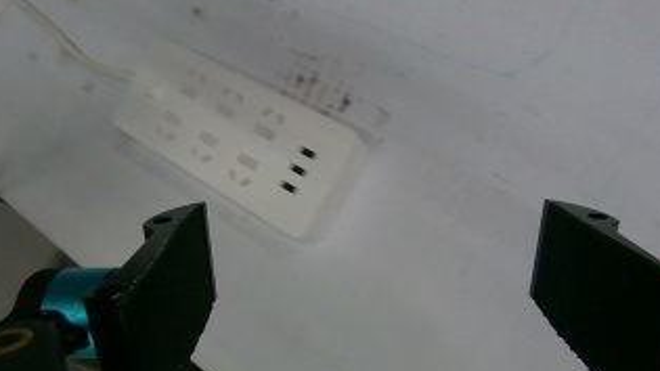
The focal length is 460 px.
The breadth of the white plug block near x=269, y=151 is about 8.6 centimetres.
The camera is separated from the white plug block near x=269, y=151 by 33.7 centimetres.
